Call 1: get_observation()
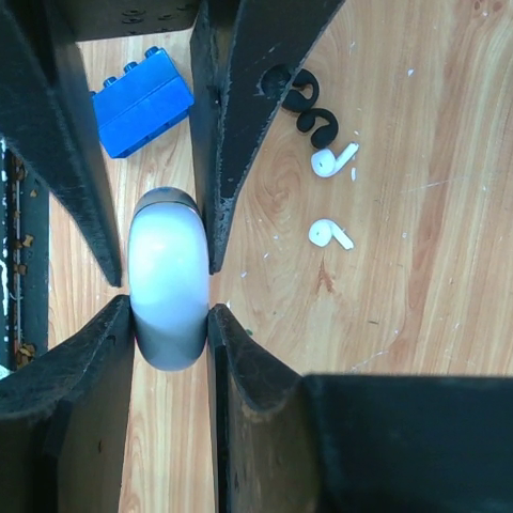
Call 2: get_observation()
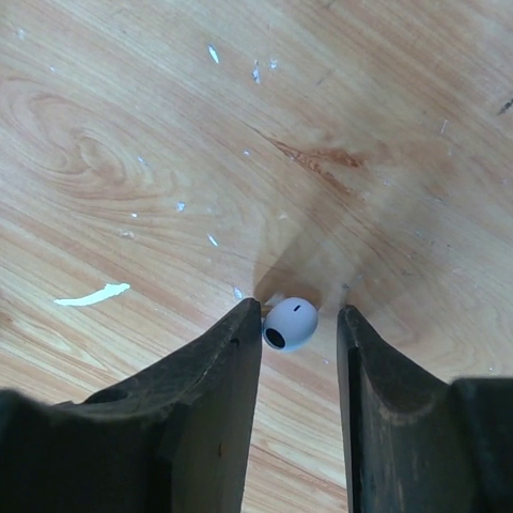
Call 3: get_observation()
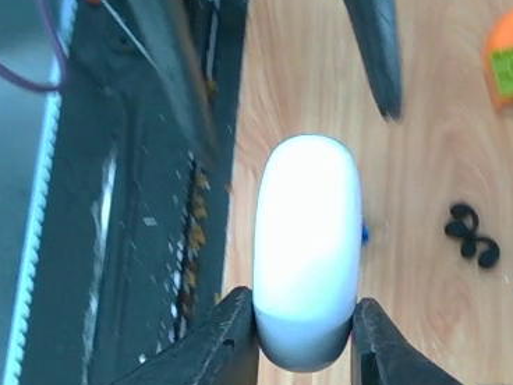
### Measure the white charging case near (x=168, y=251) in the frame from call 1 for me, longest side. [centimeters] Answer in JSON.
{"value_cm": 5.4}

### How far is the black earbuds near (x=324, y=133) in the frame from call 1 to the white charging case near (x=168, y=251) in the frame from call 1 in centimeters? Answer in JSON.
{"value_cm": 20.6}

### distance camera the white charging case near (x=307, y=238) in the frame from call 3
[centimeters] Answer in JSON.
{"value_cm": 11.8}

